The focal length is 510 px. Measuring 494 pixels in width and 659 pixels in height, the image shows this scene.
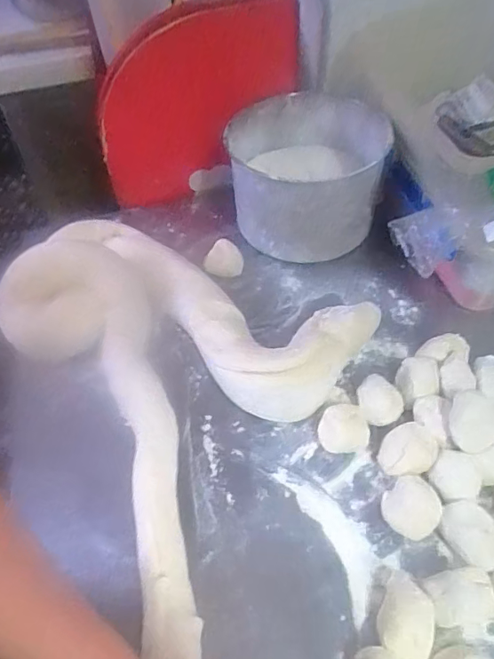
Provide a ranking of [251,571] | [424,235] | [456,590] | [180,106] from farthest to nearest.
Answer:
[180,106] → [424,235] → [251,571] → [456,590]

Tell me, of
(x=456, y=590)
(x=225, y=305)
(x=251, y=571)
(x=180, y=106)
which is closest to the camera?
(x=456, y=590)

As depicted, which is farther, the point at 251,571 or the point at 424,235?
the point at 424,235

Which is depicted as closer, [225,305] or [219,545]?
[219,545]

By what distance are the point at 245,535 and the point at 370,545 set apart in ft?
0.387

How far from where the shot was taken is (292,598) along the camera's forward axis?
0.452 m

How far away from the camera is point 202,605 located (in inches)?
17.71

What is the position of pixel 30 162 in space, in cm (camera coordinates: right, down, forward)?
(-57.1, -44.0, 134.8)

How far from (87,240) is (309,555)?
459 millimetres

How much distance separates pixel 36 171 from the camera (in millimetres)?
1351

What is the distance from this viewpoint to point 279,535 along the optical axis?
48.8 centimetres

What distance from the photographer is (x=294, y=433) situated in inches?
21.76

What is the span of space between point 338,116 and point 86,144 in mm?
691

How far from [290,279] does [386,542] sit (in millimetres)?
349

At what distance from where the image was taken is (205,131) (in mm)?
937

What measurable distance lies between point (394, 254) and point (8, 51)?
38.18 inches

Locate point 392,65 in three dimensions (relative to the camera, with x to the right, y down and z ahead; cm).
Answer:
(22.5, -40.9, 79.1)

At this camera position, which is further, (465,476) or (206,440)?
(206,440)

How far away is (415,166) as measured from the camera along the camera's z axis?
1.974ft

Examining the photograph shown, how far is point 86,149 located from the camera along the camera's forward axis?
1171mm

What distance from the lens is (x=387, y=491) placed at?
1.622 feet

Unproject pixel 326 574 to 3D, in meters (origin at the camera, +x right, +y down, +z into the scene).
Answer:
(0.072, 0.222, 0.463)

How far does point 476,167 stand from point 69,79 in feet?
2.813
